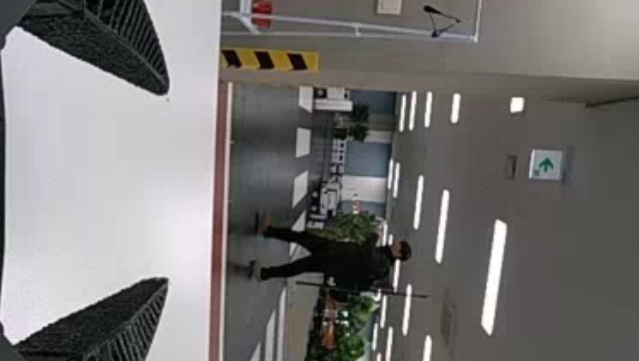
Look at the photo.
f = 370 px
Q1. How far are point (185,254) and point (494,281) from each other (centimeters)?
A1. 419.5 cm

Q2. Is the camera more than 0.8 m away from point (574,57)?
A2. Yes

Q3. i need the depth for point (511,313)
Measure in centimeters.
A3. 360.0 cm

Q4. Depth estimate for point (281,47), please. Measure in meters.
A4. 2.069 m

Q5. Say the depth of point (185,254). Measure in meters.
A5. 0.537 m

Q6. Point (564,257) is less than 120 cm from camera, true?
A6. No

